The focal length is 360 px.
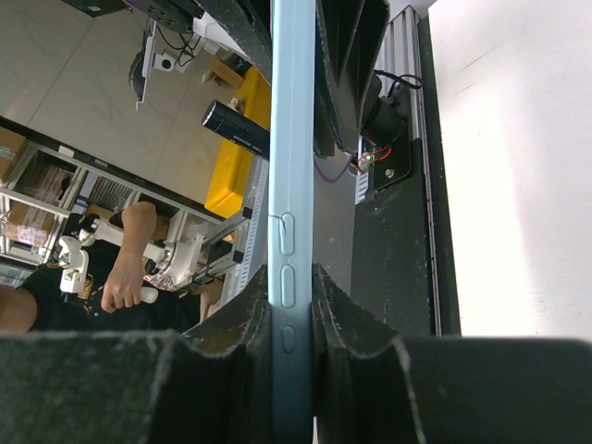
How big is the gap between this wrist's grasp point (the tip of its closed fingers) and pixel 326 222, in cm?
49.4

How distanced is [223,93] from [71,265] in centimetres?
262.7

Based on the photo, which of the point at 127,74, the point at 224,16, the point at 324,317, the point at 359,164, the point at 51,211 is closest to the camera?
the point at 324,317

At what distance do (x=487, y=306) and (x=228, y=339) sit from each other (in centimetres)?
35.0

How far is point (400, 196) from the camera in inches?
20.18

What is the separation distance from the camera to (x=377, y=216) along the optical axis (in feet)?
1.75

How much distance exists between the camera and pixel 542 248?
1.089 feet

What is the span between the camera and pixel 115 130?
8.227 feet

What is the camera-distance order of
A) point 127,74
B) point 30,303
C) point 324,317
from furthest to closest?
point 127,74
point 30,303
point 324,317

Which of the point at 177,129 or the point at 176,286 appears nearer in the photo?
the point at 176,286

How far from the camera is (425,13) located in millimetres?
680

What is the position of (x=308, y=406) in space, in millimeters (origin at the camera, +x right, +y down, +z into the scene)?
(3, 48, 94)

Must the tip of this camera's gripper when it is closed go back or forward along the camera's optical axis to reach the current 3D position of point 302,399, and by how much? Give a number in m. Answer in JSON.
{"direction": "back", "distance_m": 0.056}

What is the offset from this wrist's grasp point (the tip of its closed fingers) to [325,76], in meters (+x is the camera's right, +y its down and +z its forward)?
(0.014, -0.087, 0.017)

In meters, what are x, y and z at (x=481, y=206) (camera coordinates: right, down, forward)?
(0.207, -0.020, 0.402)

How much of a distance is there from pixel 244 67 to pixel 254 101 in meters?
0.67

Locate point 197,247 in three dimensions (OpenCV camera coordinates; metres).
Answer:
(-0.297, 0.068, 1.073)

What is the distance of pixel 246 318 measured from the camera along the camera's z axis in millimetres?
86

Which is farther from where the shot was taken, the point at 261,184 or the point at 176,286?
the point at 176,286

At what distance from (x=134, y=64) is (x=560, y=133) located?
756 mm

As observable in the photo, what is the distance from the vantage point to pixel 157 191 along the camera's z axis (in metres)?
2.65

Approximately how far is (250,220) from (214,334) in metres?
0.84

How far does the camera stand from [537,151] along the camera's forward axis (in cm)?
37.4

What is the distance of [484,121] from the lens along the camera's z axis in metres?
0.45

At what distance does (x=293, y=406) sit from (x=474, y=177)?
16.05 inches

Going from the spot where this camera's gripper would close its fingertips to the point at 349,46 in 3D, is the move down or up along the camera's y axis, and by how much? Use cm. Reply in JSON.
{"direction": "up", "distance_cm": 10.5}
